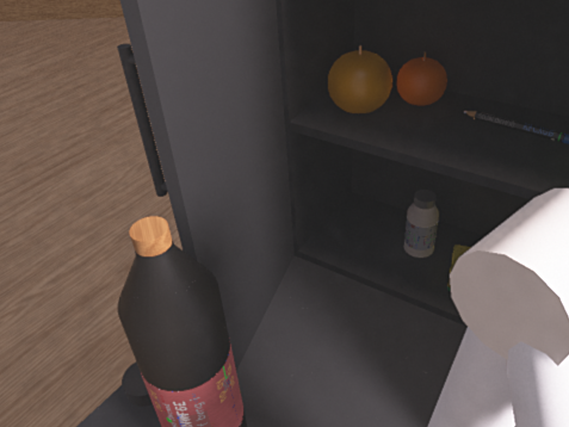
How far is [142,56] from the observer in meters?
0.385

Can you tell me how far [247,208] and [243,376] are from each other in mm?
219

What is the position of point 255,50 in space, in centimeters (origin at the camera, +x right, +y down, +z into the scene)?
(-3.0, -17.2, 55.4)

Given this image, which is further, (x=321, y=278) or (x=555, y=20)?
(x=321, y=278)

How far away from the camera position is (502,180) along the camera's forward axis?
55.1 centimetres

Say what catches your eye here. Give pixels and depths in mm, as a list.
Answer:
- bottle (183, 348): 446 mm
- pencil (524, 127): 616 mm

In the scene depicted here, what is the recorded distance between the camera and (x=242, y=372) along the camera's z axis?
0.672 m

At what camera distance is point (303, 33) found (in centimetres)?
63.8

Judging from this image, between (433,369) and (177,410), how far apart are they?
1.069 ft

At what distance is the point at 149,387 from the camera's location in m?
0.495

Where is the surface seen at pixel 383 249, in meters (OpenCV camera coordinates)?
(0.153, 0.056, 0.809)

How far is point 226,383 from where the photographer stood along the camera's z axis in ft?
1.682

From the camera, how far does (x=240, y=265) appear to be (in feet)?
2.035

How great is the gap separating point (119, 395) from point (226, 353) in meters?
0.237

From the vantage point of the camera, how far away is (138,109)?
1.479 ft

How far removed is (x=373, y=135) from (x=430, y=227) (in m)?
0.192
